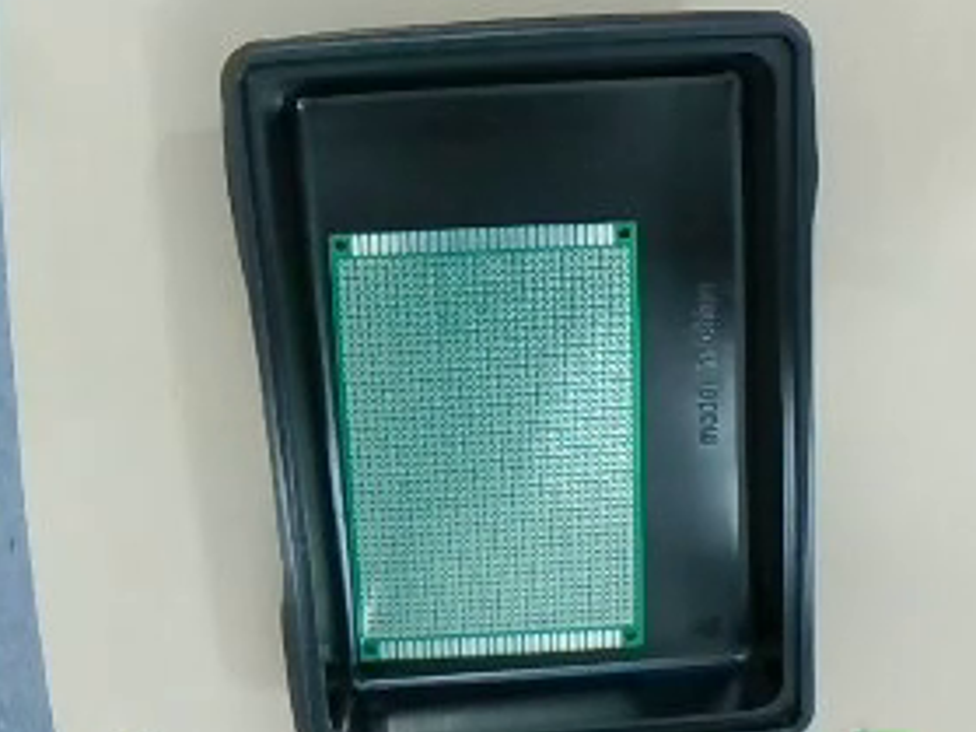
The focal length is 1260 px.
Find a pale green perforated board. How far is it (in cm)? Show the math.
Pixel: (488, 344)
Opposite edges: (482, 228), (502, 651)
Size in the image = sqrt((502 - 482)^2 + (651 - 228)^2) = 423 px
Real size ≈ 11.7 cm
Distance from the camera = focal length * real size / size in the image = 1260 * 11.7 / 423 = 34.9 cm
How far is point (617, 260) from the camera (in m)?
0.321
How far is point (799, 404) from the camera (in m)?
0.304
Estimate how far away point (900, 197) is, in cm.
32.5
